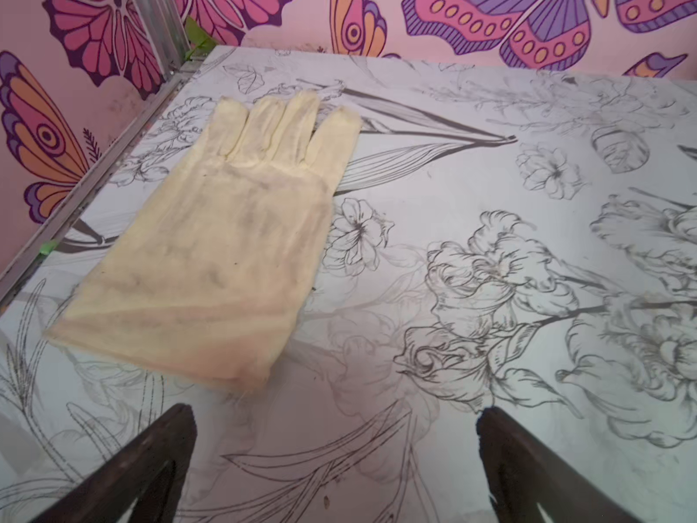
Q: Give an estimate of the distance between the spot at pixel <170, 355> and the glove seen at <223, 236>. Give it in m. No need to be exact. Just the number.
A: 0.08
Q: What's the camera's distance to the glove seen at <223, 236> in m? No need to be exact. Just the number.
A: 0.19
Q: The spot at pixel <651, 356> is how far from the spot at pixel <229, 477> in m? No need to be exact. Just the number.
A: 0.23
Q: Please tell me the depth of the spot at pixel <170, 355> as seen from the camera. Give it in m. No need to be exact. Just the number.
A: 0.15
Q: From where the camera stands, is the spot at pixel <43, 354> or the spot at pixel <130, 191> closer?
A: spot at pixel <43, 354>
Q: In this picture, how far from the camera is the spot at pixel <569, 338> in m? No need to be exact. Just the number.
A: 0.17
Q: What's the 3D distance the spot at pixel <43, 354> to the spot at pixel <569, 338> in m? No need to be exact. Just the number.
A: 0.30
